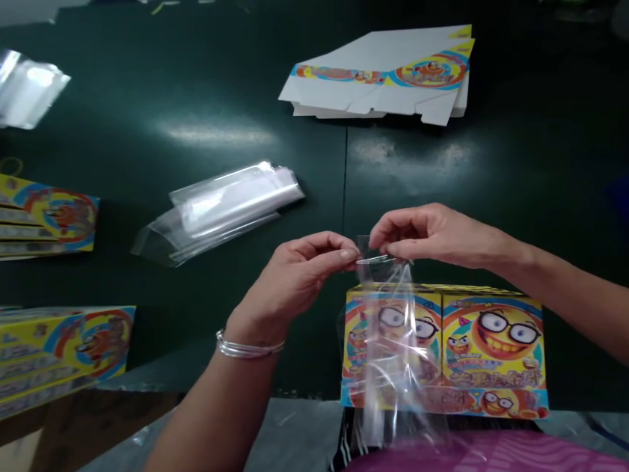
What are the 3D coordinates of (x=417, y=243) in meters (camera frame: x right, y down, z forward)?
(0.082, 0.008, 0.175)

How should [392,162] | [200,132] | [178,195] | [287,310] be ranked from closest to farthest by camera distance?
[287,310] < [392,162] < [178,195] < [200,132]

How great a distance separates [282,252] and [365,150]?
1.179 ft

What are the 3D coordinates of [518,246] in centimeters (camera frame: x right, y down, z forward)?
(15.3, 1.1, 14.6)

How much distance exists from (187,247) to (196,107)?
16.08 inches

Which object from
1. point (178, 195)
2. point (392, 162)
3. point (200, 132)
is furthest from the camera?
point (200, 132)

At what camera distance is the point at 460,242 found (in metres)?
0.16

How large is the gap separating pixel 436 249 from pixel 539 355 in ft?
0.64

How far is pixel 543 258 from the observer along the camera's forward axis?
143 millimetres

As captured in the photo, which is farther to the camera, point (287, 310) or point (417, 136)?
point (417, 136)

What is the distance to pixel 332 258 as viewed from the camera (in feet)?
0.66

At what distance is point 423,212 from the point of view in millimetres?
181

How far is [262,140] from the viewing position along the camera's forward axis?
0.54 metres

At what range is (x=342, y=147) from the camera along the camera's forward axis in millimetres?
474

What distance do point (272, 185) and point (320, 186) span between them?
8.7 centimetres

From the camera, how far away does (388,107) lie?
43.1cm

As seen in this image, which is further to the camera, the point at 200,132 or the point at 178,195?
the point at 200,132

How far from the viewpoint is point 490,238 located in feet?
0.50

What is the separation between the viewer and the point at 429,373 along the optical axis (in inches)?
8.34

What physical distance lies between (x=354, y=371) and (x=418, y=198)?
1.195ft

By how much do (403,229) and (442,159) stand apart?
0.30m

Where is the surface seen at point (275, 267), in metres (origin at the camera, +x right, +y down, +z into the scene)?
(-0.031, 0.035, 0.212)

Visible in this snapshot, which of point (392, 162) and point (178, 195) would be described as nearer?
point (392, 162)
